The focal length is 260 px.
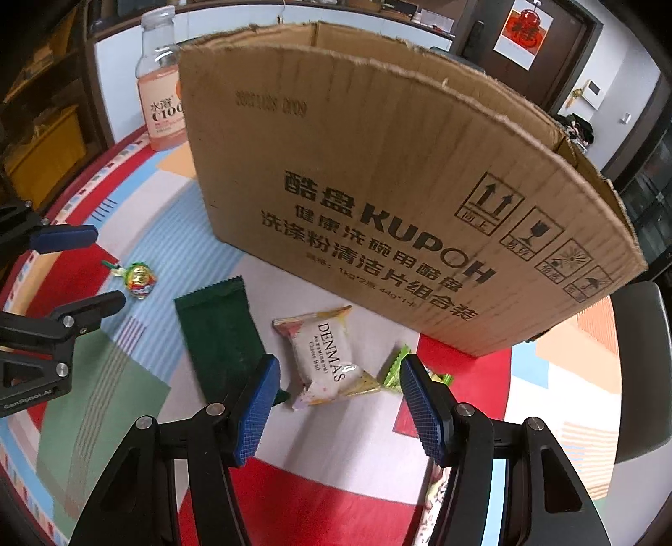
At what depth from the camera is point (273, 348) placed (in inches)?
6.26

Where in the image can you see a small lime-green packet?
(395, 368)

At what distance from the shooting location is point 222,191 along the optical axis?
132mm

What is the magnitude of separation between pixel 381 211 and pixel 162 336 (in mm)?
159

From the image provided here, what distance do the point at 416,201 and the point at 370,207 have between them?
20mm

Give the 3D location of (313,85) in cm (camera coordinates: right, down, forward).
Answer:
(-0.9, -6.6, 6.5)

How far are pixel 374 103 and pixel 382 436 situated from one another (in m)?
0.17

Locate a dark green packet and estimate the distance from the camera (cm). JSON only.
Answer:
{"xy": [221, 336], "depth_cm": 14.8}

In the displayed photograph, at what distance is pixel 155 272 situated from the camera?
0.543 feet

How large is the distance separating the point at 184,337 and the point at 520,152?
0.19 m

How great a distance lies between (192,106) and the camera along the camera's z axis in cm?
8.3

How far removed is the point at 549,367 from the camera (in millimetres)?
191

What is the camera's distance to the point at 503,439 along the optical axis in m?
0.06

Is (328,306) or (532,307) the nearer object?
(532,307)

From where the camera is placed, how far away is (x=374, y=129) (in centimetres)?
7.2

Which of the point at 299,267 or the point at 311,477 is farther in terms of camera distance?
the point at 299,267

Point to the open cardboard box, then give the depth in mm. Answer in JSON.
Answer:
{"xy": [378, 197], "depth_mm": 96}

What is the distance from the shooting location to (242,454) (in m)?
0.06

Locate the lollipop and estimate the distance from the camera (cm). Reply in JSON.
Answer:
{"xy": [140, 279], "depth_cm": 14.1}

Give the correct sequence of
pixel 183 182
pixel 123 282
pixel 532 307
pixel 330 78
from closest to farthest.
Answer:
1. pixel 330 78
2. pixel 532 307
3. pixel 123 282
4. pixel 183 182

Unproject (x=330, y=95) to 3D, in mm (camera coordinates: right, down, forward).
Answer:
(-3, -62, 66)
